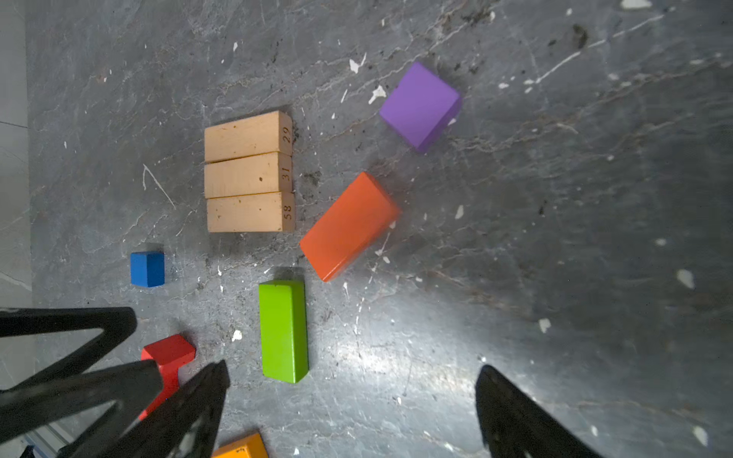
Poking the purple block near (421, 105) so it drifts away from the wood block tower near (248, 147): right or left side, as the camera sees it?

left

If the purple block near (421, 105) slid steadily leftward across the picture while the wood block tower near (248, 147) stayed put, would their side-to-side gap shrink at first?

yes

Suppose the image is a map with north at the bottom. Is the purple block near (421, 105) north of the green block near (281, 293)?

no

